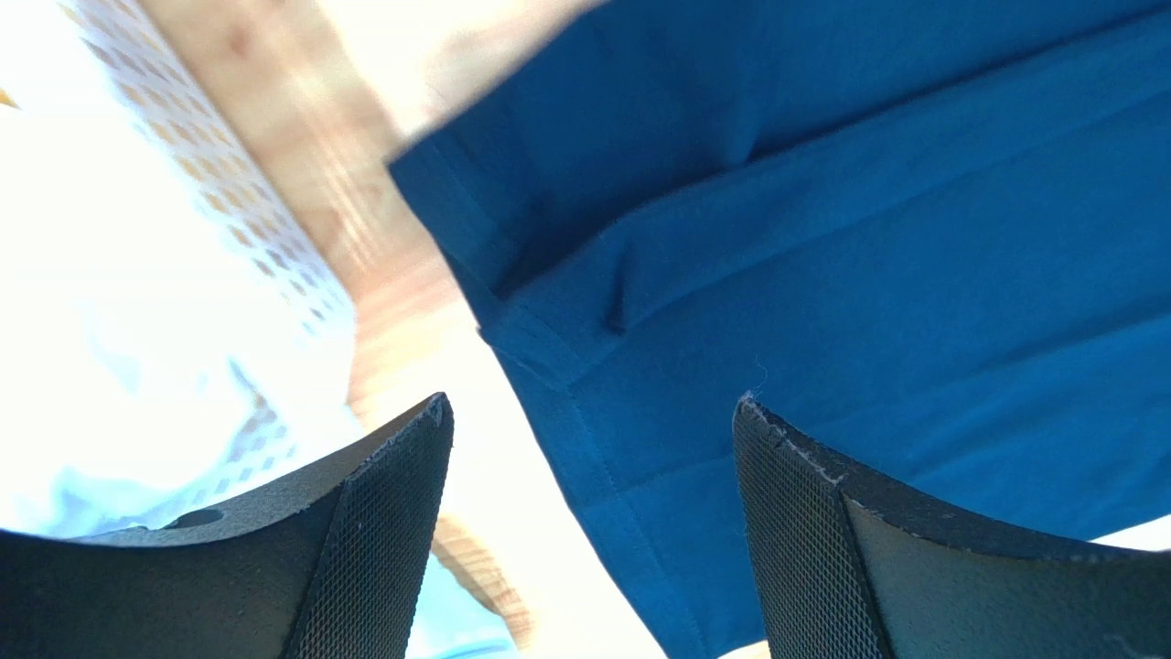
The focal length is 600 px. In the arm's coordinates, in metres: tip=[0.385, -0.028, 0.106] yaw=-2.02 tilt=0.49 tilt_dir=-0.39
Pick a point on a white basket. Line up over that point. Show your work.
White basket: at (91, 62)
Where the gripper would land: (599, 301)
Offset right in the picture ≈ -0.120 m
Offset up in the picture ≈ 0.080 m
Picture right, in the arm's axes = (cos(yaw), sin(yaw)) = (cos(-2.02), sin(-2.02)) = (-0.434, -0.901)
Picture up, in the arm's axes = (-sin(yaw), cos(yaw)) = (0.901, -0.434)
Move = offset right · picture right + offset up · picture up = -0.120 · (-0.434, -0.901) + 0.080 · (0.901, -0.434) = (0.124, 0.073) m
New position = tip + move = (0.385, -0.028) + (0.124, 0.073) = (0.509, 0.045) m
Distance to move = √(0.124² + 0.073²) = 0.144 m
Lined up to begin with (within 0.02 m)? 0.144 ≥ 0.02, so no
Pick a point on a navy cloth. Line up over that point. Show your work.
Navy cloth: at (811, 202)
Where the gripper would land: (599, 301)
Offset right in the picture ≈ 0.078 m
Offset up in the picture ≈ 0.038 m
Picture right, in the arm's axes = (cos(yaw), sin(yaw)) = (cos(-2.02), sin(-2.02)) = (-0.434, -0.901)
Picture up, in the arm's axes = (-sin(yaw), cos(yaw)) = (0.901, -0.434)
Move = offset right · picture right + offset up · picture up = 0.078 · (-0.434, -0.901) + 0.038 · (0.901, -0.434) = (0.000, -0.087) m
New position = tip + move = (0.385, -0.028) + (0.000, -0.087) = (0.385, -0.115) m
Distance to move = √(0.000² + (-0.087)²) = 0.087 m
Lined up to begin with (within 0.02 m)? 0.087 ≥ 0.02, so no
